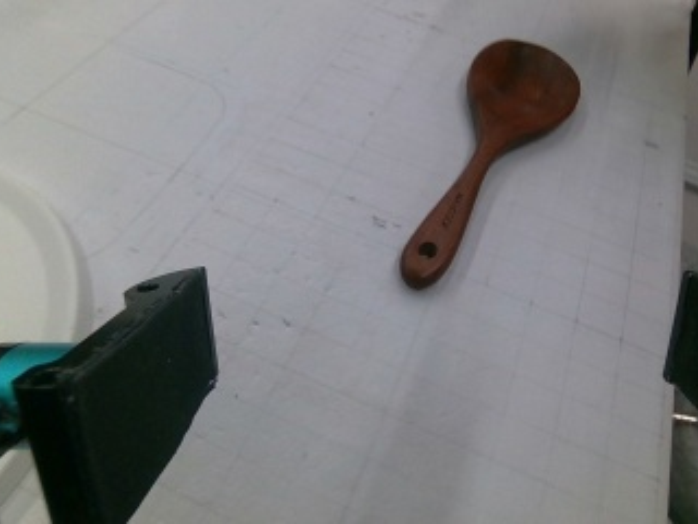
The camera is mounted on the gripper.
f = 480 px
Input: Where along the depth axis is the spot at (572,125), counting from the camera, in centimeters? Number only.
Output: 30
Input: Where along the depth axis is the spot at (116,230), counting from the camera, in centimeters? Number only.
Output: 24
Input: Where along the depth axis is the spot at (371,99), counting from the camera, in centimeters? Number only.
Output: 30
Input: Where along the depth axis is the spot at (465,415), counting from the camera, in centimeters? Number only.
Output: 20
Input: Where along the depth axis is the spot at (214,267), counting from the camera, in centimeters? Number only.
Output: 23
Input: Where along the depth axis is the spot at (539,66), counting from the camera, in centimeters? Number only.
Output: 31
